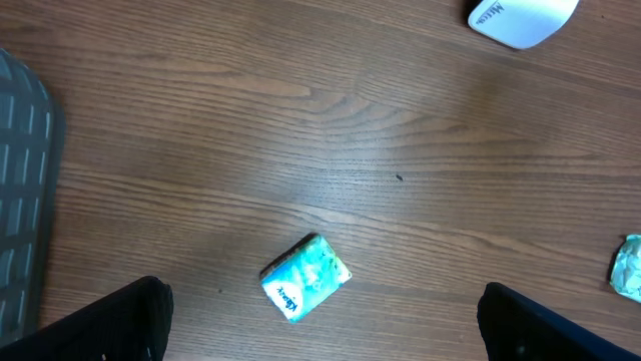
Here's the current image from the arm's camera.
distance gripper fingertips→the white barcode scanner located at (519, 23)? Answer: Close to 15.2 inches.
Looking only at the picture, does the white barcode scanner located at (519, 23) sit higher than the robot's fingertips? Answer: Yes.
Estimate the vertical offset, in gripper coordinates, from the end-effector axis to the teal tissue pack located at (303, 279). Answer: It's 5.8 inches down.
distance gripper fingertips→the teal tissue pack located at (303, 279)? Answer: Close to 8.8 inches.
